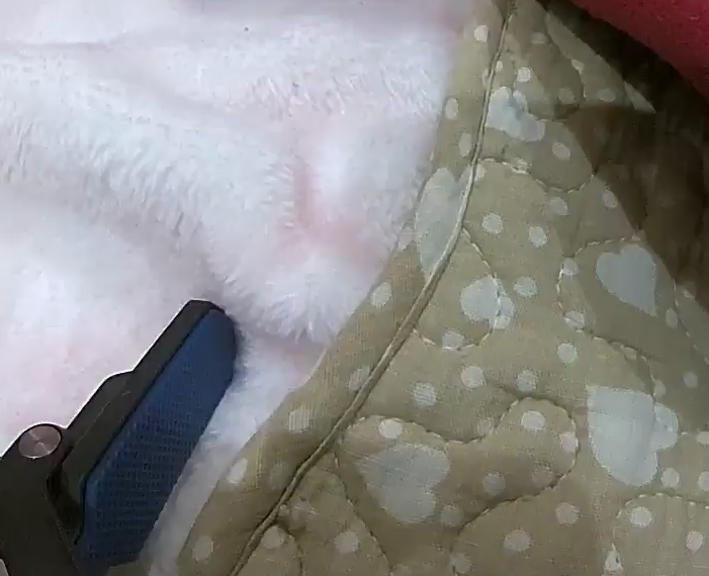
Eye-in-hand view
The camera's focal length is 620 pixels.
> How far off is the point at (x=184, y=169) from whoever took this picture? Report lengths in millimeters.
107 millimeters
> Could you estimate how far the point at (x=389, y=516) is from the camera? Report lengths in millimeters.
85 millimeters
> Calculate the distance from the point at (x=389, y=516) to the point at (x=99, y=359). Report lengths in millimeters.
58 millimeters
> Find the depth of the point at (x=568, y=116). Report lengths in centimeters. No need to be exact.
11 centimeters
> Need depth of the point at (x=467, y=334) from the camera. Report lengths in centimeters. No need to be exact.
9 centimeters
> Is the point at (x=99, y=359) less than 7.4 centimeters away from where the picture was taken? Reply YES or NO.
NO
